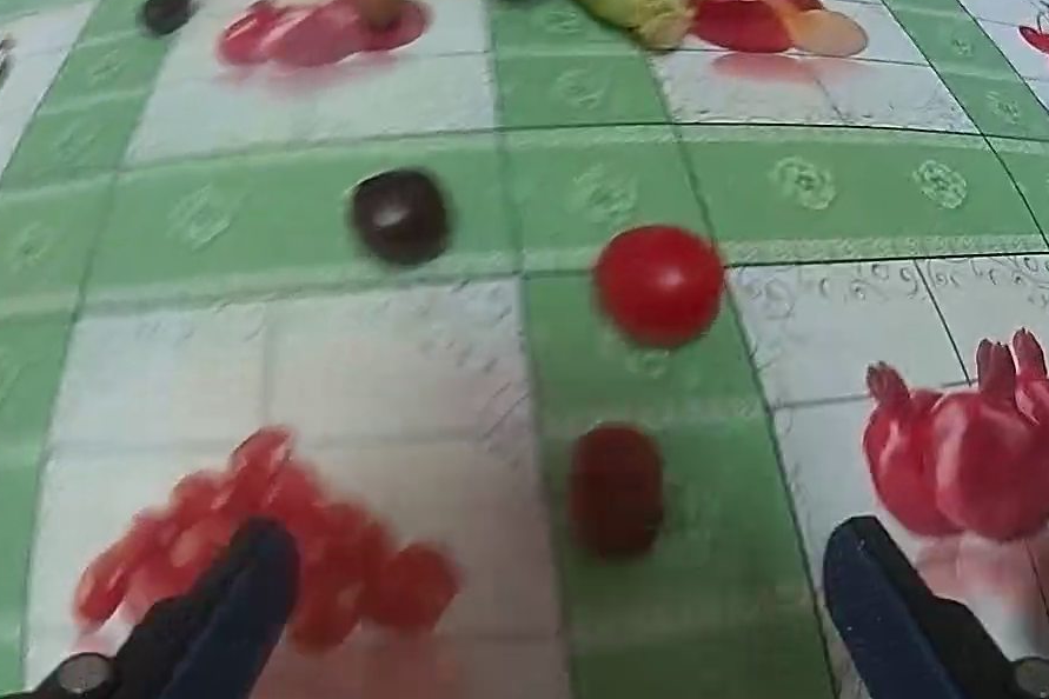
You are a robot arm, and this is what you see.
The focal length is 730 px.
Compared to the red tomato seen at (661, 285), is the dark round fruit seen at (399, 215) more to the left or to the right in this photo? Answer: Left.
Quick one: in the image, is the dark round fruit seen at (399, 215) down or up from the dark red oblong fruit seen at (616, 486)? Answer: Up.
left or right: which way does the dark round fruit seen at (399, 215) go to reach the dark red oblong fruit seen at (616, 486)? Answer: Right.
